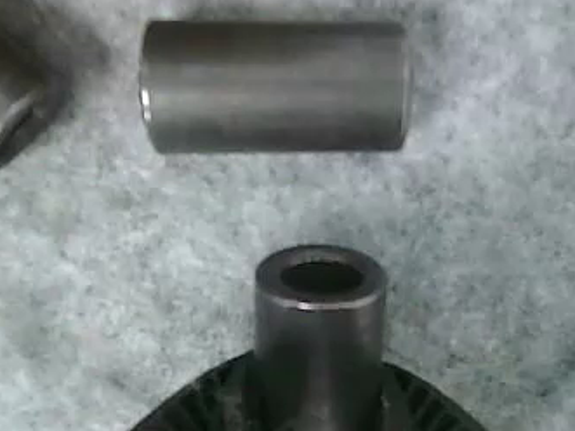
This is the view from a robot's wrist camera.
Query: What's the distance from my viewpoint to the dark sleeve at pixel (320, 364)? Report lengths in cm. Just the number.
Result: 10.4
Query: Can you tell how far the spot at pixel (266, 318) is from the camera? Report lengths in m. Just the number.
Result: 0.105
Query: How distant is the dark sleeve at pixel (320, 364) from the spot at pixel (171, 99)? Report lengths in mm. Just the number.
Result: 39
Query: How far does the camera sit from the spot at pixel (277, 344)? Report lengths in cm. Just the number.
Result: 10.5
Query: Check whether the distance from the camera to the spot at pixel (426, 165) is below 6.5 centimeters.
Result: No
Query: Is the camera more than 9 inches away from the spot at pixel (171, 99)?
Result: No
